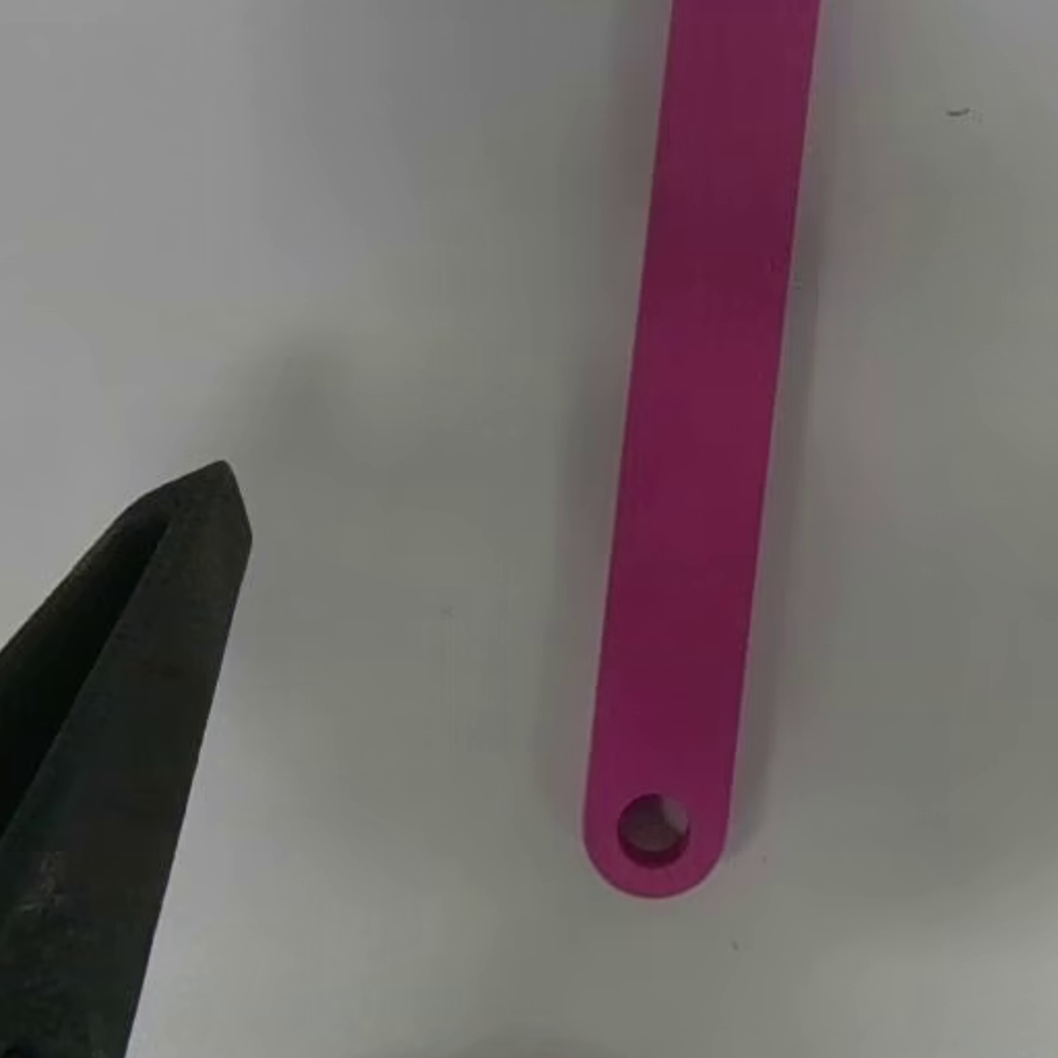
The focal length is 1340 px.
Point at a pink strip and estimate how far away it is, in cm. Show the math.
Position in the image: (744, 5)
Endpoints: (634, 363), (775, 379)
Size in the image = sqrt((775 - 634)^2 + (379 - 363)^2) = 142 px
Physical size ≈ 1.7 cm
Distance = focal length * physical size / size in the image = 1340 * 1.7 / 142 = 16.0 cm
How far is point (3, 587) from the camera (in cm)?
17.2
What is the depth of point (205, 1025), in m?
0.172
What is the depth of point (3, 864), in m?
0.078
